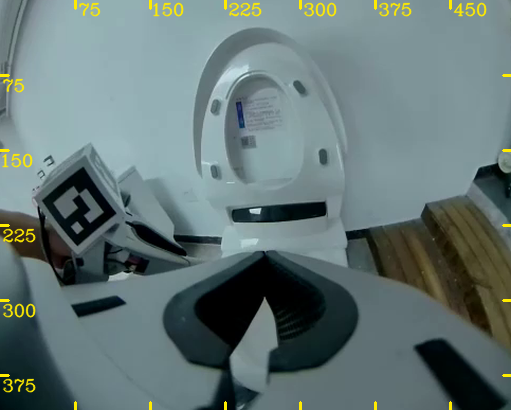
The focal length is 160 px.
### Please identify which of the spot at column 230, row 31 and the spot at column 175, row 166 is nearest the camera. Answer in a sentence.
Between the spot at column 175, row 166 and the spot at column 230, row 31, the nearer to the camera turns out to be the spot at column 230, row 31.

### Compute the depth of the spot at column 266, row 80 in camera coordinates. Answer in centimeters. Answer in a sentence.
The distance between the lens and the spot at column 266, row 80 is 34.5 cm.

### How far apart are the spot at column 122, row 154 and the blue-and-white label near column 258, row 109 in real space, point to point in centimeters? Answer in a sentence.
From the spot at column 122, row 154 to the blue-and-white label near column 258, row 109 it is 84.3 cm.

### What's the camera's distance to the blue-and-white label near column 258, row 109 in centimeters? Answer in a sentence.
The picture puts the blue-and-white label near column 258, row 109 at a depth of 40.6 cm.

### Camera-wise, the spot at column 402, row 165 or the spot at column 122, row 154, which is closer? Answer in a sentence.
Of the spot at column 402, row 165 and the spot at column 122, row 154, nearest the camera position is the spot at column 402, row 165.

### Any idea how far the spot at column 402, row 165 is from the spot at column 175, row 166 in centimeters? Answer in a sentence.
distance from the spot at column 402, row 165 to the spot at column 175, row 166 is roughly 104.6 cm

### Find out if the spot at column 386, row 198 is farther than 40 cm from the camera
Yes.

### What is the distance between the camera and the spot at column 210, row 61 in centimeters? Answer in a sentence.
In camera coordinates, the spot at column 210, row 61 has a depth of 32.2 cm.

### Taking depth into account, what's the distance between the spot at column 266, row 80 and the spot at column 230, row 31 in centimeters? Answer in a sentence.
The direct distance between the spot at column 266, row 80 and the spot at column 230, row 31 works out to 22.1 cm.

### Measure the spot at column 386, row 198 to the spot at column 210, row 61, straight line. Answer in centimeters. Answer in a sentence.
Going straight from the spot at column 386, row 198 to the spot at column 210, row 61 covers 91.3 cm.

